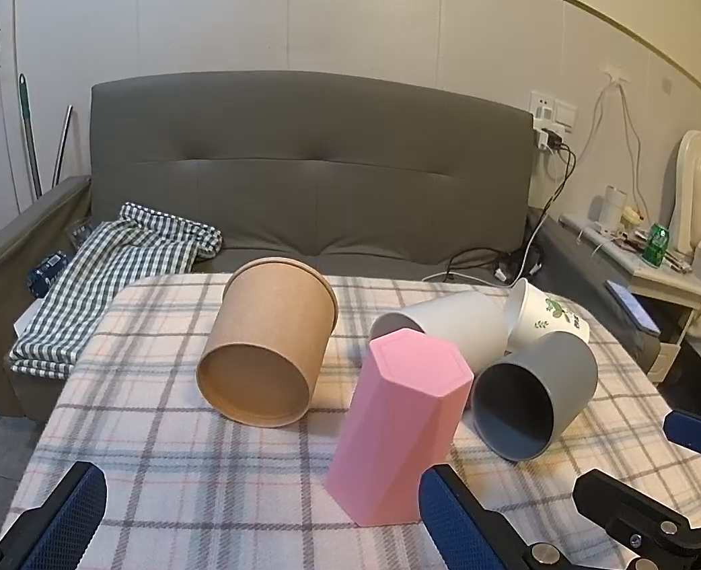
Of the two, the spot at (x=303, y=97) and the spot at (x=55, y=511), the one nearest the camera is the spot at (x=55, y=511).
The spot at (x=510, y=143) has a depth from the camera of 1.007 m.
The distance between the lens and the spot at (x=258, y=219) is 0.991 m.
